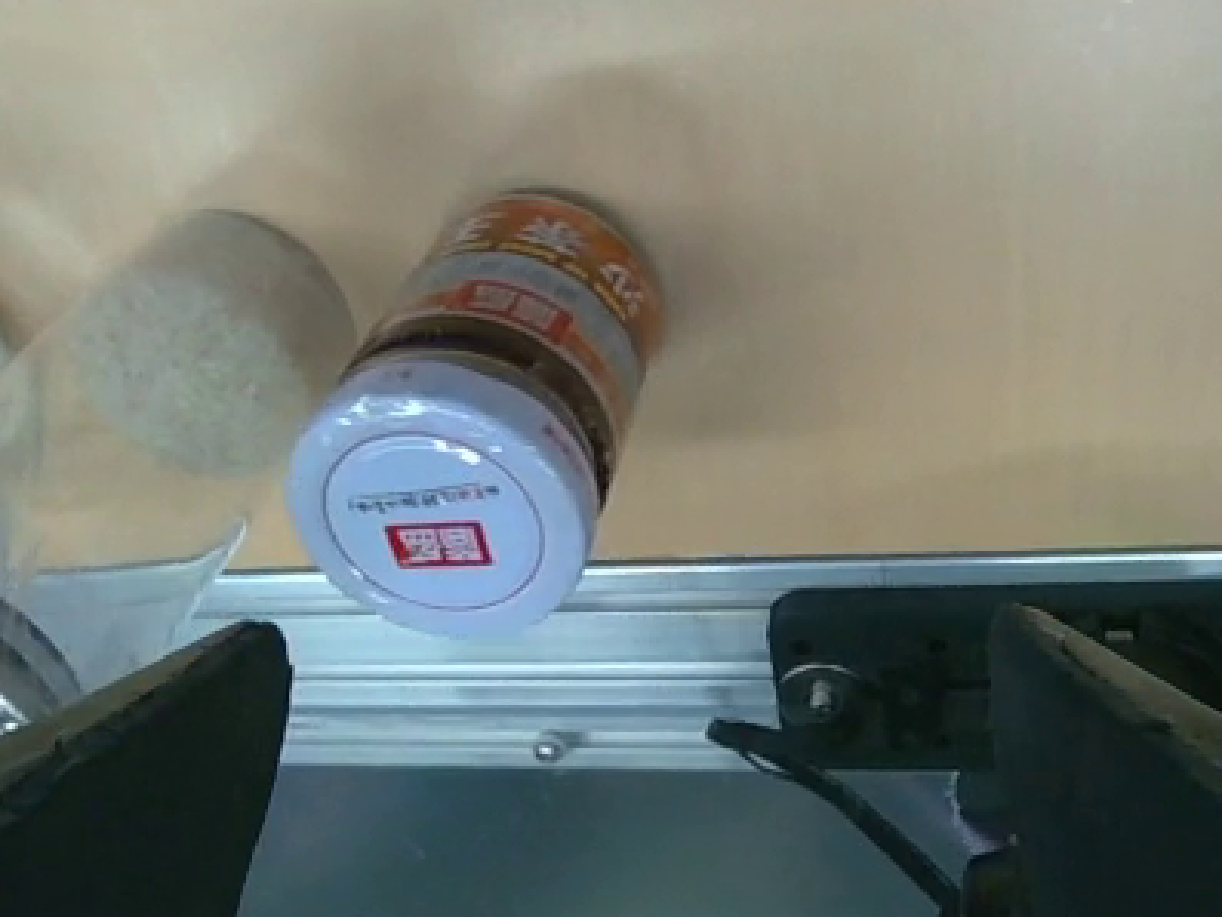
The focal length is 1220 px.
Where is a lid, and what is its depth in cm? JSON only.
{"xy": [441, 493], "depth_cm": 23.1}
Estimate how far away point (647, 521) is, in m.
0.352
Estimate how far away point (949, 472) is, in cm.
32.5
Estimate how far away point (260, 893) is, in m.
0.510
